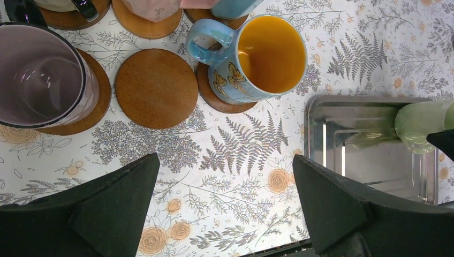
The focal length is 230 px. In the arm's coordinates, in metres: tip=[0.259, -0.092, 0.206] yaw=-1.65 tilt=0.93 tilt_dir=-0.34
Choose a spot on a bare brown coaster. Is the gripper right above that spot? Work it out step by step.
Bare brown coaster: pixel (155, 80)
Spot straight below the gripper: (181, 145)
Offset right in the picture ≈ -0.037 m
Offset up in the picture ≈ 0.088 m
Picture right, in the arm's axes = (cos(yaw), sin(yaw)) = (cos(-1.65), sin(-1.65)) = (-0.079, -0.997)
Picture up, in the arm's axes = (-sin(yaw), cos(yaw)) = (0.997, -0.079)
Move = offset right · picture right + offset up · picture up = -0.037 · (-0.079, -0.997) + 0.088 · (0.997, -0.079) = (0.091, 0.030) m
Goal = tip + move = (0.259, -0.092) + (0.091, 0.030) = (0.350, -0.062) m
Length of the move = √(0.091² + 0.030²) = 0.096 m
Lined up (within 0.02 m)? 0.096 ≥ 0.02, so no
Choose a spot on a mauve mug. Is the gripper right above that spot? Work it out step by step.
Mauve mug: pixel (49, 87)
Spot straight below the gripper: (181, 145)
Offset right in the picture ≈ -0.157 m
Offset up in the picture ≈ 0.072 m
Picture right, in the arm's axes = (cos(yaw), sin(yaw)) = (cos(-1.65), sin(-1.65)) = (-0.079, -0.997)
Picture up, in the arm's axes = (-sin(yaw), cos(yaw)) = (0.997, -0.079)
Move = offset right · picture right + offset up · picture up = -0.157 · (-0.079, -0.997) + 0.072 · (0.997, -0.079) = (0.084, 0.151) m
Goal = tip + move = (0.259, -0.092) + (0.084, 0.151) = (0.343, 0.059) m
Length of the move = √(0.084² + 0.151²) = 0.173 m
Lined up (within 0.02 m)? 0.173 ≥ 0.02, so no
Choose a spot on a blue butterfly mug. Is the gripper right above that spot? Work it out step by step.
Blue butterfly mug: pixel (257, 65)
Spot straight below the gripper: (181, 145)
Offset right in the picture ≈ 0.104 m
Offset up in the picture ≈ 0.117 m
Picture right, in the arm's axes = (cos(yaw), sin(yaw)) = (cos(-1.65), sin(-1.65)) = (-0.079, -0.997)
Picture up, in the arm's axes = (-sin(yaw), cos(yaw)) = (0.997, -0.079)
Move = offset right · picture right + offset up · picture up = 0.104 · (-0.079, -0.997) + 0.117 · (0.997, -0.079) = (0.108, -0.113) m
Goal = tip + move = (0.259, -0.092) + (0.108, -0.113) = (0.367, -0.205) m
Length of the move = √(0.108² + (-0.113)²) = 0.156 m
Lined up (within 0.02 m)? 0.156 ≥ 0.02, so no
